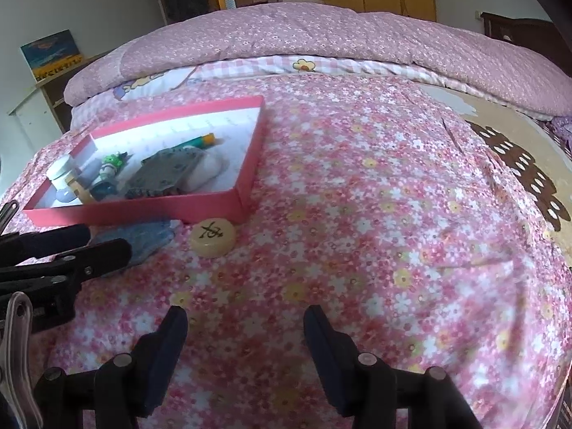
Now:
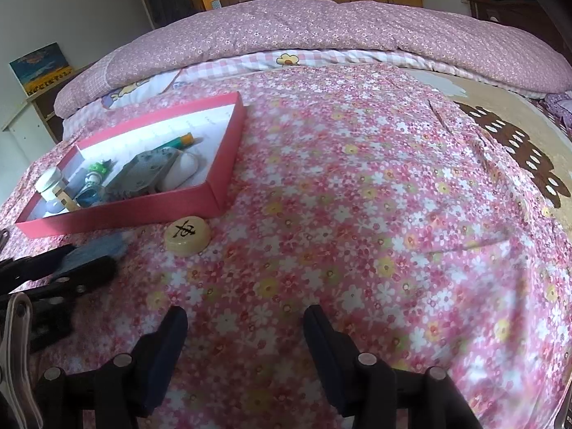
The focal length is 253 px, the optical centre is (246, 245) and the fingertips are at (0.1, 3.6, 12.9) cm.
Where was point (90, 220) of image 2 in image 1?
[104, 214]
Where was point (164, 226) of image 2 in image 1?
[189, 226]
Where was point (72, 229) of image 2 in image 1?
[85, 220]
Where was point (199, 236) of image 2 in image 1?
[226, 238]
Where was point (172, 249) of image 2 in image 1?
[197, 250]
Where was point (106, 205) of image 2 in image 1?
[125, 200]
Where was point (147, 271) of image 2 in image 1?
[171, 270]
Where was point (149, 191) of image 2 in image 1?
[172, 191]
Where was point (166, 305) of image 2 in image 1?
[190, 305]
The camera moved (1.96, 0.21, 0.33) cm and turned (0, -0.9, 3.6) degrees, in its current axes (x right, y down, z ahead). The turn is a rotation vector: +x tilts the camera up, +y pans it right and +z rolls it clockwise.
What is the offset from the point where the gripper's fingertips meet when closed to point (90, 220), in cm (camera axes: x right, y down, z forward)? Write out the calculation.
Match in image 1: (104, 214)
Lens distortion: too large to triangulate
Depth ≈ 19.0 cm
Right of the camera ≈ -13.7 cm
Down from the camera ≈ -2.2 cm
Offset = (right, down, depth) − fingertips = (-13.7, -2.2, 19.0) − (0.1, 3.6, 12.9) = (-13.8, -5.8, 6.1) cm
Between the fingers? no
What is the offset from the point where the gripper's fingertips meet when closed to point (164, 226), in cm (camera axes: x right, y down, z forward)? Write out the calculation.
Match in image 1: (189, 226)
Lens distortion: small
With the camera's turn undone = (189, 226) rotated by (0, 0.9, -3.6) degrees = (192, 230)
Parallax in x = 192 − 164 = 28 px
Pixels from centre = 192 − 246 = -54 px
Depth = (focal length × move right − pixels from centre × move ahead) ÷ parallax = (253 × 1.96 − (-54) × 0.33) ÷ 28 = (495.88 − (-17.82)) ÷ 28 = 513.7 ÷ 28 = 18.3 cm
Right of the camera ≈ -6.2 cm
Down from the camera ≈ -1.4 cm
Offset = (right, down, depth) − fingertips = (-6.2, -1.4, 18.3) − (0.1, 3.6, 12.9) = (-6.3, -5.0, 5.4) cm
Between the fingers? no
